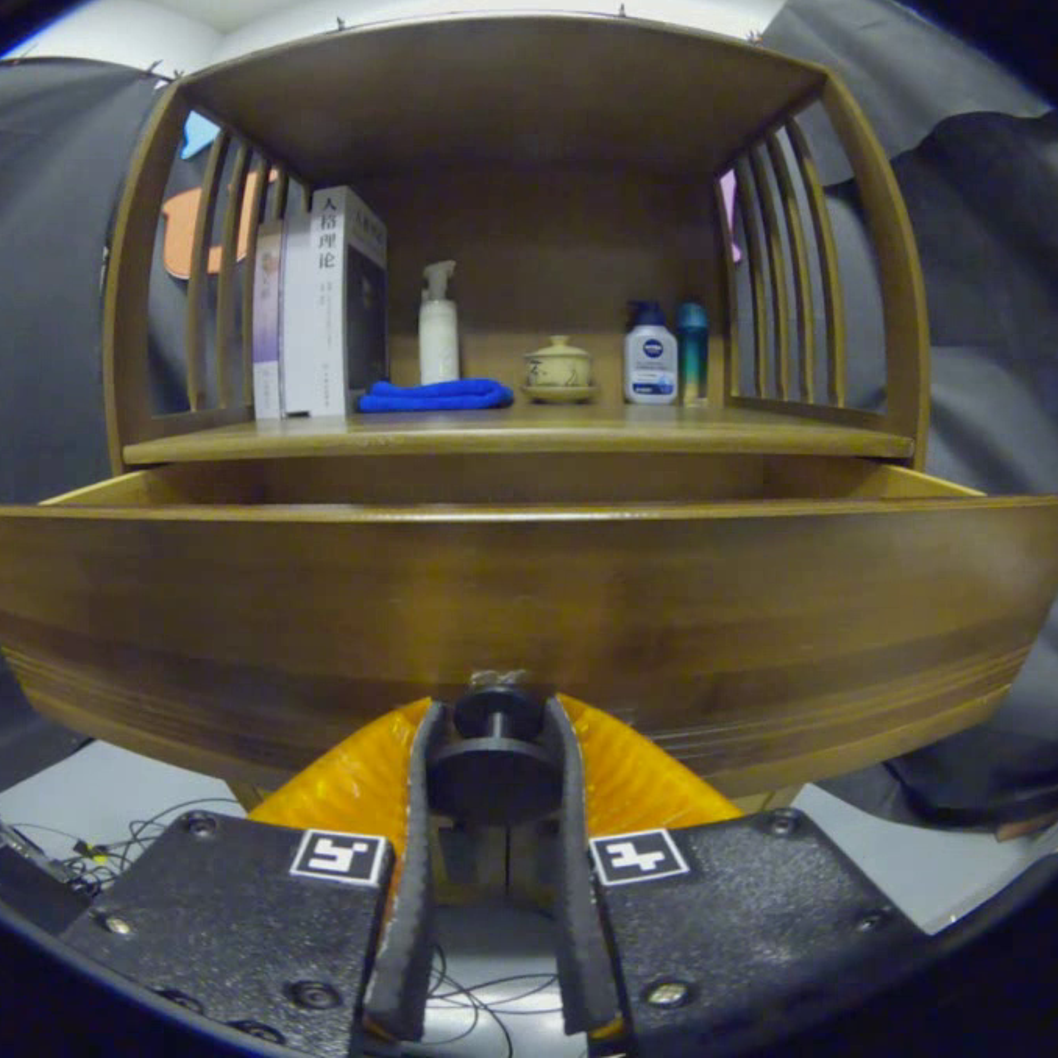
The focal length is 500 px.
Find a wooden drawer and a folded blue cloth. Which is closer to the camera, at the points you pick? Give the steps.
Wooden drawer: pixel (512, 614), depth ≈ 13.7 cm
Folded blue cloth: pixel (434, 395), depth ≈ 45.6 cm
Comparison: 13.7 < 45.6
Closer: wooden drawer
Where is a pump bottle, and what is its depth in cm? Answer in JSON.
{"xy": [437, 325], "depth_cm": 53.6}
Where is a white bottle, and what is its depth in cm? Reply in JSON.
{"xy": [649, 356], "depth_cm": 54.0}
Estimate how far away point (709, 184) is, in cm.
49.2
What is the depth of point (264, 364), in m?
0.441
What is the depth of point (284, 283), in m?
0.417
